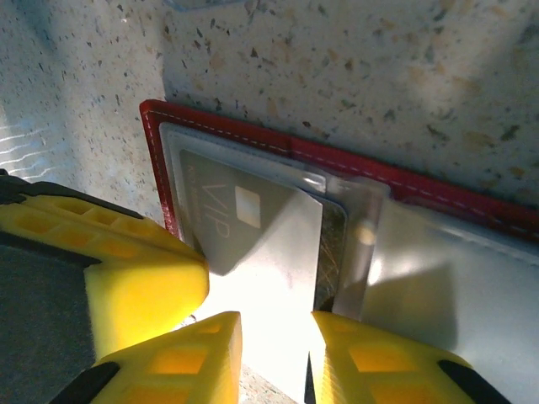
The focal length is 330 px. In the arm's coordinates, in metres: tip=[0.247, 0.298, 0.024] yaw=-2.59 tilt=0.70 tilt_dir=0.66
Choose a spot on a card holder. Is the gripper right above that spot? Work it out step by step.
Card holder: pixel (353, 163)
Spot straight below the gripper: (289, 313)
Error right in the picture ≈ 0.012 m
Error up in the picture ≈ 0.049 m
Picture right, in the arm's axes = (cos(yaw), sin(yaw)) = (cos(-2.59), sin(-2.59)) = (-0.852, -0.524)
Picture up, in the arm's axes = (-sin(yaw), cos(yaw)) = (0.524, -0.852)
Move = error right × picture right + error up × picture up = 0.012 × (-0.852, -0.524) + 0.049 × (0.524, -0.852) = (0.015, -0.048) m
Target = tip + move = (0.247, 0.298) + (0.015, -0.048) = (0.262, 0.250) m
Distance to move = √(0.015² + (-0.048)²) = 0.050 m
Lined up (within 0.02 m)? 0.050 ≥ 0.02, so no
